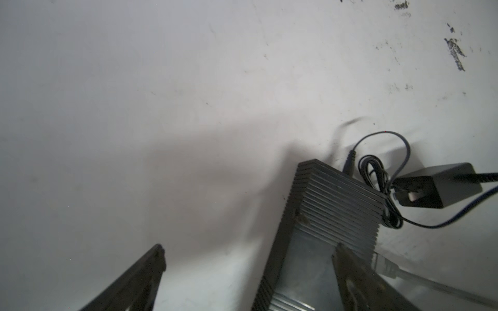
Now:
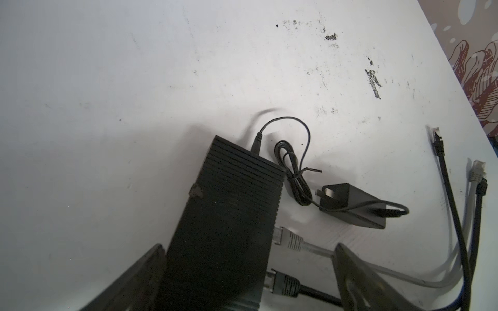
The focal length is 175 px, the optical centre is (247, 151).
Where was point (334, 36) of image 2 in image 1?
[405, 4]
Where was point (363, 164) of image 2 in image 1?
[445, 146]
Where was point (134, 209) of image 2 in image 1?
[223, 181]
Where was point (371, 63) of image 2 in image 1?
[452, 30]
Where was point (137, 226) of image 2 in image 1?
[227, 196]
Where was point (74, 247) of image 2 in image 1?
[182, 210]
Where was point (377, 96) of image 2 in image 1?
[461, 68]
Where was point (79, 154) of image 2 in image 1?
[179, 133]
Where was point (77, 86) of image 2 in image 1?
[172, 75]
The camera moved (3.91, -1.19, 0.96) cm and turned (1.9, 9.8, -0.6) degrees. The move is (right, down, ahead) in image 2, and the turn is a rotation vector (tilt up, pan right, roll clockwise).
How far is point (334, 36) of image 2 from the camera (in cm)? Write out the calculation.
In image 1: (405, 4)
Lens distortion: small, but non-square pixels can throw off triangulation
Depth by eye ≈ 26.2 cm
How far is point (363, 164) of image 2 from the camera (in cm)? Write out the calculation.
In image 1: (445, 146)
Lens distortion: small
With the camera's turn undone = (445, 146) rotated by (-1.9, -9.8, 0.6) degrees = (387, 154)
Disparity in x = 387 - 363 = 24 px
Pixels from centre = 387 - 247 = 140 px
Depth = (focal length × move right - pixels from centre × move ahead) / disparity = (175 × 3.91 - 140 × 0.96) / 24 = (684.25 - 134.4) / 24 = 549.85 / 24 = 22.9 cm
